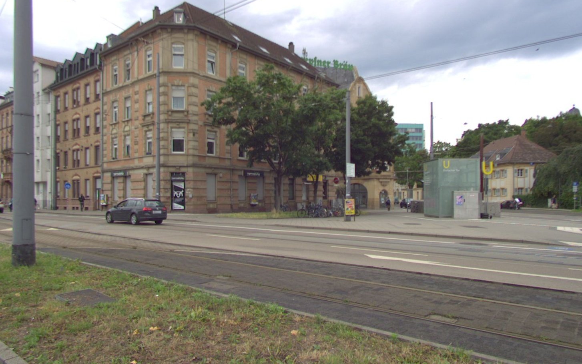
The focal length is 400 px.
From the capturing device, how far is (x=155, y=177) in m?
33.4

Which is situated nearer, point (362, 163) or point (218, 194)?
point (218, 194)

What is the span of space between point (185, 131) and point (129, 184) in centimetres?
845

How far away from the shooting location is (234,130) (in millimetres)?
30659

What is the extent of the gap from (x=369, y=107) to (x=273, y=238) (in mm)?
26269

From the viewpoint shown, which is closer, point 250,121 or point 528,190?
point 250,121

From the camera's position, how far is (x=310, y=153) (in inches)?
1244

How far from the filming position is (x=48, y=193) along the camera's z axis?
47.2 metres

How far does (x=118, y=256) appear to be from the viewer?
32.9ft

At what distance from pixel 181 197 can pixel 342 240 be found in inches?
840

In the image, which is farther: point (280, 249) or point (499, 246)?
point (499, 246)

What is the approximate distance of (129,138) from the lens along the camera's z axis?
36.6 m

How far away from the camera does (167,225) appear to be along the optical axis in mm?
22275

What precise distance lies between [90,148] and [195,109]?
14928 mm

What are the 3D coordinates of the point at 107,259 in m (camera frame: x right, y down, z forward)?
(-4.48, 1.83, 9.47)

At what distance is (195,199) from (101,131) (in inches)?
554

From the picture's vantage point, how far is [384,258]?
10.0 m

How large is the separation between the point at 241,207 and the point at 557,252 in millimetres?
29049

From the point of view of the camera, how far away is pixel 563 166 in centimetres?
6006

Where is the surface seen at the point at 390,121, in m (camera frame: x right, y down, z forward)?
(9.49, -5.63, 38.92)

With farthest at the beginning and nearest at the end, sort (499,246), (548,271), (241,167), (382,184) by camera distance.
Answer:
(382,184)
(241,167)
(499,246)
(548,271)

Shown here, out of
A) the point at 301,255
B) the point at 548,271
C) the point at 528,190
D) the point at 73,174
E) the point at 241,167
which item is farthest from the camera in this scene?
the point at 528,190

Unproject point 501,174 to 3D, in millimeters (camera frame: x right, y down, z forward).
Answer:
(36842, -1197, 72365)
